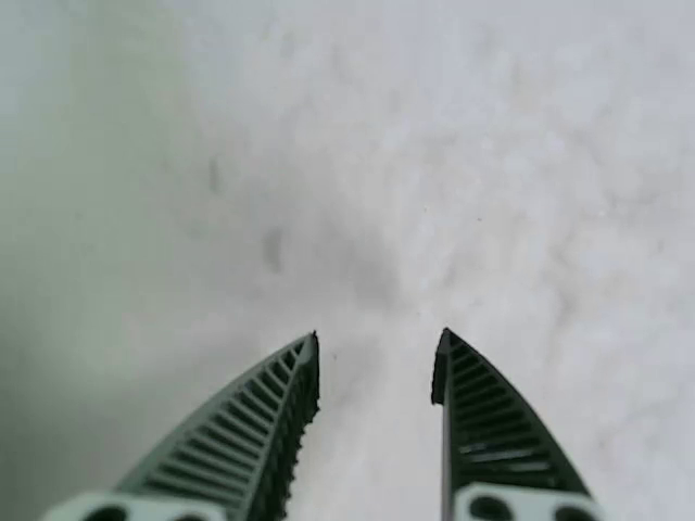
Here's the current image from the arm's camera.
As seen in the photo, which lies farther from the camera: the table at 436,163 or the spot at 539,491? The table at 436,163.
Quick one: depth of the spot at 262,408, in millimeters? Approximately 97 mm.
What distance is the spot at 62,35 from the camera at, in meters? Approximately 0.125 m.
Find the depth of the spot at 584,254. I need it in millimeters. Approximately 127 mm.
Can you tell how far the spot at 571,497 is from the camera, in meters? Approximately 0.072 m.
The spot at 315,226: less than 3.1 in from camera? No.
